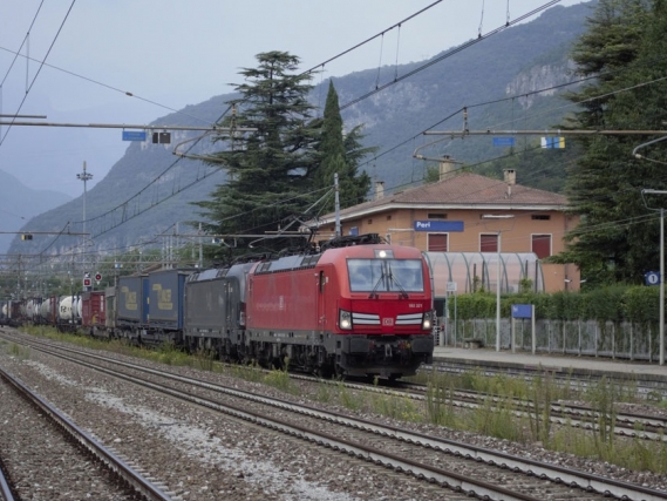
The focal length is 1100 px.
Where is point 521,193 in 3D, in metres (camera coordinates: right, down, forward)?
(11.24, -3.44, 65.80)

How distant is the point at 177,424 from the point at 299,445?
3.71 meters

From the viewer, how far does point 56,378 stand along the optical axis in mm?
29737

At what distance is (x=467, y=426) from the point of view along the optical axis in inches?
635

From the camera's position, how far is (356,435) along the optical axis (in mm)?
15594

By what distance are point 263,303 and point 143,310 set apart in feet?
66.5

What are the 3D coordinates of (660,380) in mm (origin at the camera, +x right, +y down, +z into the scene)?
(8429, 3353, 28378)

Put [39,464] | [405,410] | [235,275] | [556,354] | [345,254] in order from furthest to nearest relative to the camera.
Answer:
[556,354]
[235,275]
[345,254]
[405,410]
[39,464]

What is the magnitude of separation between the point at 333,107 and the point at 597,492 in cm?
5448

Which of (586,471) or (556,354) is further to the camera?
(556,354)

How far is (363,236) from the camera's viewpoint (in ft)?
86.4

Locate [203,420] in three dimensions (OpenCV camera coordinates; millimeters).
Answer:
(-2139, 2793, 18048)

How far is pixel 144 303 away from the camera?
1976 inches

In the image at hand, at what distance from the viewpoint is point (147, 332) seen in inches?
1973

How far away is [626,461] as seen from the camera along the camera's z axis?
40.5 ft

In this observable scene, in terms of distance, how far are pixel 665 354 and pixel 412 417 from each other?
2138 centimetres

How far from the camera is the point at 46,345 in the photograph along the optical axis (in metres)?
57.5

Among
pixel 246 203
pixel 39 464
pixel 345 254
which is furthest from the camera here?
pixel 246 203

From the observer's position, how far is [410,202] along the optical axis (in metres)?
60.6

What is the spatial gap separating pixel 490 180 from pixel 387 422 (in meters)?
53.6

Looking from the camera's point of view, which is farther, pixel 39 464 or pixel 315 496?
pixel 39 464

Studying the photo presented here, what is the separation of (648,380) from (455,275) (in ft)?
91.2
